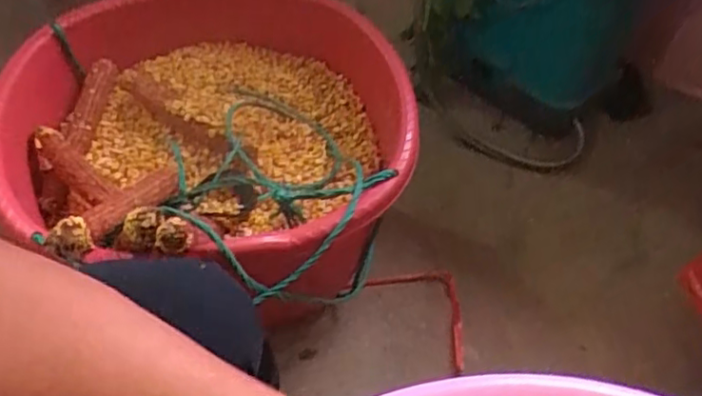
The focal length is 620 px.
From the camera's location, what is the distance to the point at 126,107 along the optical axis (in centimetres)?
81.4

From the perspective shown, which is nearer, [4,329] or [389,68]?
[4,329]

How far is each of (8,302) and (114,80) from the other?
0.65 m

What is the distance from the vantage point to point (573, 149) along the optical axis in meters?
1.13

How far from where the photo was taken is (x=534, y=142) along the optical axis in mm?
1122

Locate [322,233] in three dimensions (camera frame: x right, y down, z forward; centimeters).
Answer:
(-2.7, 3.5, 60.1)

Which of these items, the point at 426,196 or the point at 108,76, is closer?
the point at 108,76

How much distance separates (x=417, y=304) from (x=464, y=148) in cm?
34.4

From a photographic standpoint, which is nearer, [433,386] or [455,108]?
[433,386]

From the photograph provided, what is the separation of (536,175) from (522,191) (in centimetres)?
3.8

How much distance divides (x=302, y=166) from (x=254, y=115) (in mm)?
98

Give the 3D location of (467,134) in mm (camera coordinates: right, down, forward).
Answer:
(210, -114, 1119)

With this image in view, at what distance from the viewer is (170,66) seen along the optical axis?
849 mm

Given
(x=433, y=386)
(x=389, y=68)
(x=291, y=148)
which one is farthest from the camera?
(x=389, y=68)

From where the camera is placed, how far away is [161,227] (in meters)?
0.51

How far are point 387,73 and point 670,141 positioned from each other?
0.62m

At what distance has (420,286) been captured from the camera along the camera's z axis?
897 millimetres

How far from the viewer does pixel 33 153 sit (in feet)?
2.20

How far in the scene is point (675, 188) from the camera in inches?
45.69

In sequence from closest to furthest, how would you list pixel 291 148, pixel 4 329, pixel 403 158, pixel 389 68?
pixel 4 329
pixel 403 158
pixel 291 148
pixel 389 68

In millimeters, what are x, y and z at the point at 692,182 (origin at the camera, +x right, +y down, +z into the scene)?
(643, -30, 1168)

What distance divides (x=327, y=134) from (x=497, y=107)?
1.393ft

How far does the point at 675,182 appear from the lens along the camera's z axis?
1167mm
